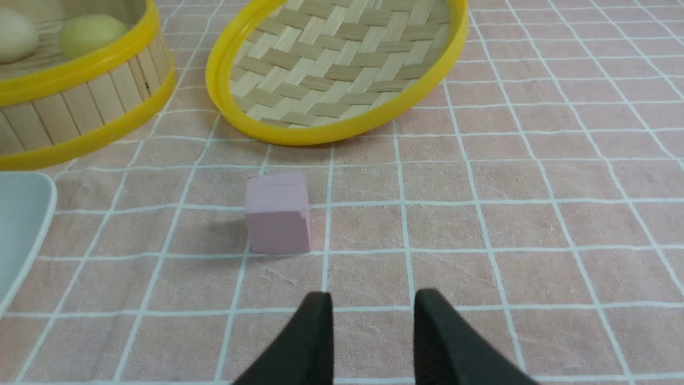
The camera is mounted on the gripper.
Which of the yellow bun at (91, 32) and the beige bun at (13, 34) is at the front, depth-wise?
The yellow bun, I think.
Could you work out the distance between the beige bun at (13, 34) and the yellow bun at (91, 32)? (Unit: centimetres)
About 12.7 cm.
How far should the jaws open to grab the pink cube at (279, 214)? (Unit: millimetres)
Around 35 mm, I'd say.
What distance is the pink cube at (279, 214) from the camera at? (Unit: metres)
Around 0.265 m.
